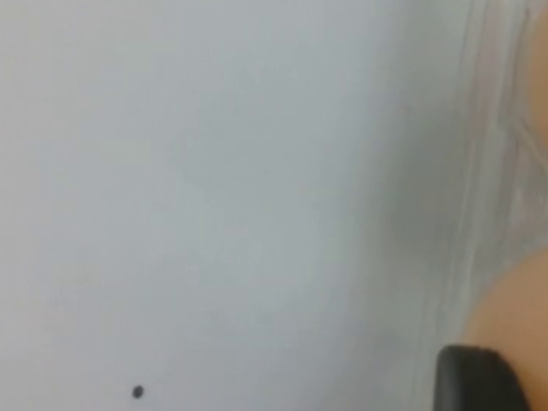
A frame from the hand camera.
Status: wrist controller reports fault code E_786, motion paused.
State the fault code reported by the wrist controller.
E_786
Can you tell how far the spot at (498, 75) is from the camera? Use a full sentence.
The camera sees the spot at (498, 75) at a depth of 7.7 inches.
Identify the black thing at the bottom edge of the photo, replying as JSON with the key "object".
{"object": "gripper finger"}
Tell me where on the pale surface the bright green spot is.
The spot is dark, not green; it's at the lower left.
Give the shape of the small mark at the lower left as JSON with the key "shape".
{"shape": "round"}
